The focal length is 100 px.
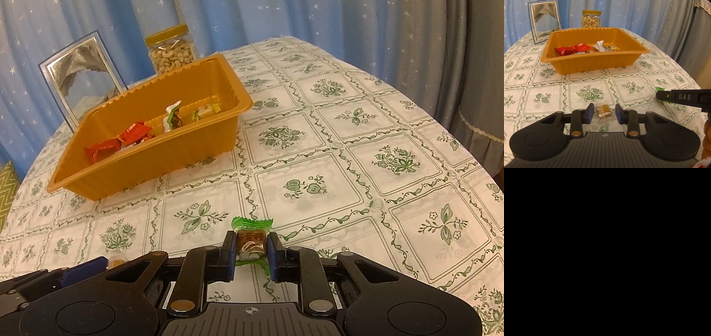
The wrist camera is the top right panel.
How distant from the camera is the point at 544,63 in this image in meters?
0.25

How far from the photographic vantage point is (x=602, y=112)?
0.16m

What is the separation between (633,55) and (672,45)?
3.768 ft

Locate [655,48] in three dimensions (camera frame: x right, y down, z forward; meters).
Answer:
(0.243, -0.176, 0.426)

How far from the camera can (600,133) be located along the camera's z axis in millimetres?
61

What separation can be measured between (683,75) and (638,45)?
0.723 feet

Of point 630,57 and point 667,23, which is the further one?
point 667,23

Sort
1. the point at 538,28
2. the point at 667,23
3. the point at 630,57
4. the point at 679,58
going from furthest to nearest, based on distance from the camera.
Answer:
the point at 679,58, the point at 667,23, the point at 538,28, the point at 630,57

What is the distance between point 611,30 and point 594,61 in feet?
0.72

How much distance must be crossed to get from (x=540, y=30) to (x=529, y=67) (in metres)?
0.22

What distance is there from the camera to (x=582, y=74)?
23.4 centimetres

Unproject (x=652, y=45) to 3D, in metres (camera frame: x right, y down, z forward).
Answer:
(0.232, -0.196, 0.443)

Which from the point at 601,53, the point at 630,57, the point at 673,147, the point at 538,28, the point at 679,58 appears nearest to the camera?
the point at 673,147

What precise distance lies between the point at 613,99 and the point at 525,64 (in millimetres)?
303

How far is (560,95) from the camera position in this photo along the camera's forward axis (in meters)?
0.18

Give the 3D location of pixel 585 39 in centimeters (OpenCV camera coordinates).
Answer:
(-8.3, -16.9, 33.7)

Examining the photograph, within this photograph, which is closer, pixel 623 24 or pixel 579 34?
pixel 579 34

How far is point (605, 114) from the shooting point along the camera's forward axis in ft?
0.51

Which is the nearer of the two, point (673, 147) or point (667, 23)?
point (673, 147)

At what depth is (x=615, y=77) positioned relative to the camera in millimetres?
240

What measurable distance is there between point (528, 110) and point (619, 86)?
203 millimetres

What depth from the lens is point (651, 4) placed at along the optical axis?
61.6 cm

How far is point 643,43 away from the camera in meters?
0.45
